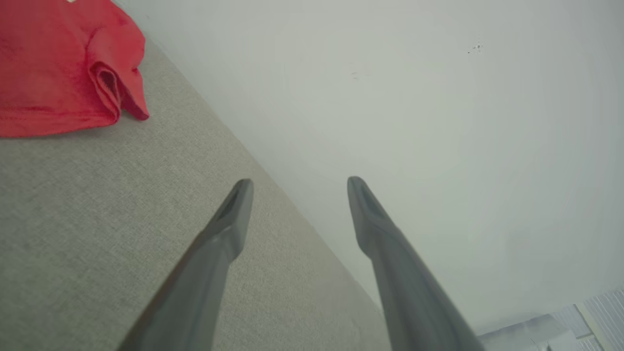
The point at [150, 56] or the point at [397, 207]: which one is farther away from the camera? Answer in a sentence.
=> Between the point at [150, 56] and the point at [397, 207], the more distant from the lens is the point at [397, 207].
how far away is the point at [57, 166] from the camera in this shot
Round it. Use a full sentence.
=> The distance between the camera and the point at [57, 166] comes out to 16 centimetres.
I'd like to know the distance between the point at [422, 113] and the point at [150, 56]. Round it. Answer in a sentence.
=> The Euclidean distance from the point at [422, 113] to the point at [150, 56] measures 58 centimetres.
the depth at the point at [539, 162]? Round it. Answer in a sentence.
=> Measured from the camera, the point at [539, 162] is 65 centimetres away.
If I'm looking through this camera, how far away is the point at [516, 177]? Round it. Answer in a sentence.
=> As far as I can tell, the point at [516, 177] is 68 centimetres from the camera.
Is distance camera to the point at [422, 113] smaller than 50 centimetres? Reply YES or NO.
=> NO
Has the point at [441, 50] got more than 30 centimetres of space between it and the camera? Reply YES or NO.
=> YES
